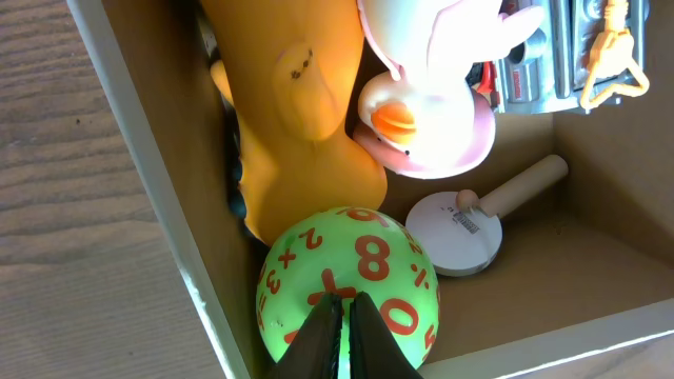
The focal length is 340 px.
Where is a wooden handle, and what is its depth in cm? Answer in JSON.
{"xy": [546, 173], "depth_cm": 18.8}
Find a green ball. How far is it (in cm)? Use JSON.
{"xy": [348, 253], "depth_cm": 10.1}
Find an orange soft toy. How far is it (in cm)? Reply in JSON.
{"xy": [289, 41], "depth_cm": 11.2}
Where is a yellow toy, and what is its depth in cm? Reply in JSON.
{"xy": [612, 59], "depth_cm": 10.9}
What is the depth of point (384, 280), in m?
0.097
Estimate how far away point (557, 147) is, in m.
0.194
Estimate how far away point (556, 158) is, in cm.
19.0
